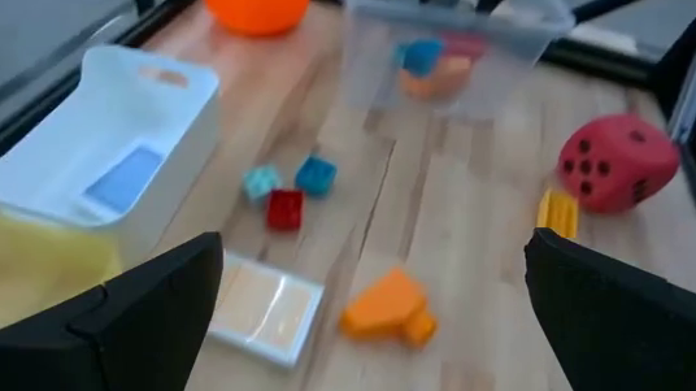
In this image, should the gripper shift left or right to narrow the gap between itself and the translucent yellow plastic tray at column 1, row 266?
(1) left (2) right
Answer: 1
Someone wants to drag the blue brick at column 317, row 172 to the translucent yellow plastic tray at column 1, row 266. Do they drag it right or left in the picture?
(1) left (2) right
Answer: 1
Advancing 10 cm: do the gripper fingertips stop short of the translucent yellow plastic tray at column 1, row 266?
(1) Yes (2) No
Answer: 1
Within the camera frame, is the translucent yellow plastic tray at column 1, row 266 situated up or down from the blue brick at column 317, row 172?
(1) up (2) down
Answer: 2
